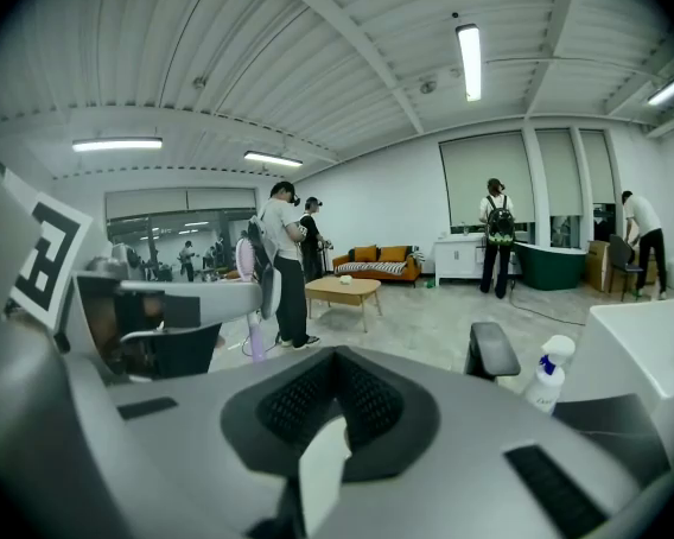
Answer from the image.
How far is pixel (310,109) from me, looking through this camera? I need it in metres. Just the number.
2.014
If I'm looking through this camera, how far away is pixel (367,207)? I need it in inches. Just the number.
152.7
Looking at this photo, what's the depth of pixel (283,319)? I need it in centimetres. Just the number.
169.8
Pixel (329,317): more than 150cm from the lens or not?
Yes.
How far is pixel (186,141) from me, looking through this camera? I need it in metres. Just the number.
1.971
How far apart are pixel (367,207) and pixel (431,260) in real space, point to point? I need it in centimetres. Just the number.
180.5
